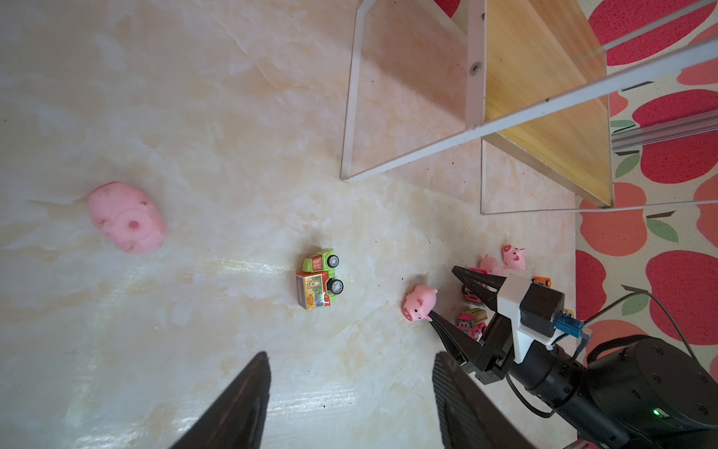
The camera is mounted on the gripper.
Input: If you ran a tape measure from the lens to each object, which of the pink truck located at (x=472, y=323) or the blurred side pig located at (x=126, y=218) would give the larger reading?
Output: the pink truck
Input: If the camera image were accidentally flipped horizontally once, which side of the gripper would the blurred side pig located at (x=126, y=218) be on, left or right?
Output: right
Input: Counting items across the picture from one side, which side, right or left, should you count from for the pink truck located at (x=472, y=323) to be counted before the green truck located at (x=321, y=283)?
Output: right
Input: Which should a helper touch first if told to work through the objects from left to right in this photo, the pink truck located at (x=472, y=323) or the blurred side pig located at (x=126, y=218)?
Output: the blurred side pig
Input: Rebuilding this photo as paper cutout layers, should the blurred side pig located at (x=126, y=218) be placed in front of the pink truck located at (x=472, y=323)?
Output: yes
